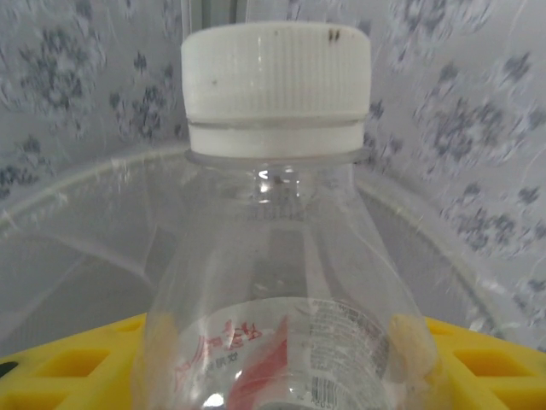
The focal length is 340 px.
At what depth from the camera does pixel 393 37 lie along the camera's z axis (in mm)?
208

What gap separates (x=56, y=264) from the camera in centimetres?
16.4

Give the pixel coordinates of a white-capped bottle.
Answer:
(276,282)

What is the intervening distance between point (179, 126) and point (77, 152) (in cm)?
10.6

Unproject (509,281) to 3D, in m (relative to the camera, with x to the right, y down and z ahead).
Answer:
(0.190, 0.062, 0.271)

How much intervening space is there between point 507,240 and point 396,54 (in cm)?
16.1

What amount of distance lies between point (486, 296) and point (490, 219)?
11.4 centimetres

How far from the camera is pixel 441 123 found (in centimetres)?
22.4

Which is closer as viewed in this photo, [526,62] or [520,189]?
[526,62]

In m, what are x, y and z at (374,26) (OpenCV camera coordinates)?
(0.062, -0.113, 0.211)

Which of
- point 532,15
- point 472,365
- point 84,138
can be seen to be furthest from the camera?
point 84,138

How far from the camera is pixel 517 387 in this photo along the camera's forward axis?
0.057 metres

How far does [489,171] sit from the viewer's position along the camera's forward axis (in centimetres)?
22.5

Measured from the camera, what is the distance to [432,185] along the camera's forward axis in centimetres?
25.9

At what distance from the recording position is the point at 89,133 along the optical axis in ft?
0.782

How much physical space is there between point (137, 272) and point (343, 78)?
0.182 m

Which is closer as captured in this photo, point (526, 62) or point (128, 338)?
point (128, 338)

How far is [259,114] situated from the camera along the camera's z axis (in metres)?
0.075
